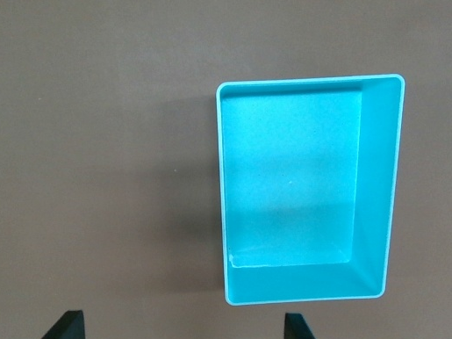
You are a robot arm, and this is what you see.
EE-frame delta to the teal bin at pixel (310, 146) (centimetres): right by 17.6, up by 9.8, forward by 39.6
